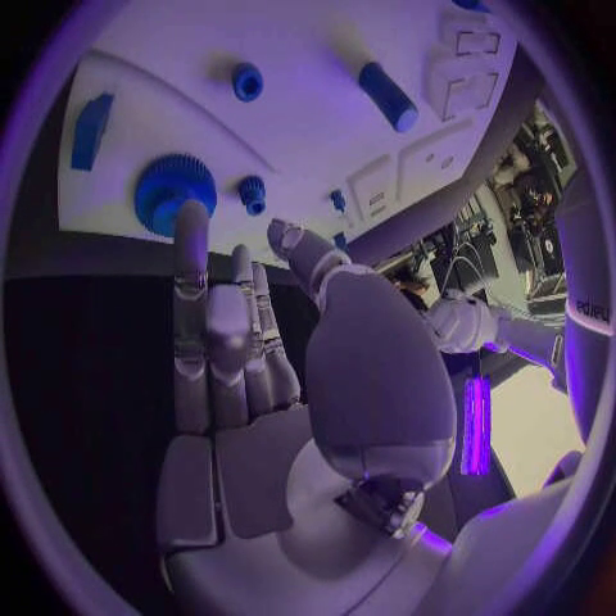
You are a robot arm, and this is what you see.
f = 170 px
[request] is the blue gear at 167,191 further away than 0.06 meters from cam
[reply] Yes.
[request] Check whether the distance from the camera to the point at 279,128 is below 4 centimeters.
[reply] No.
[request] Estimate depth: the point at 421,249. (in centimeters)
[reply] 117.7 centimeters.
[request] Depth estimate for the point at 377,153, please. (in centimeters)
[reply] 14.3 centimeters.
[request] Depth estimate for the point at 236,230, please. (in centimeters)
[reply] 17.6 centimeters.
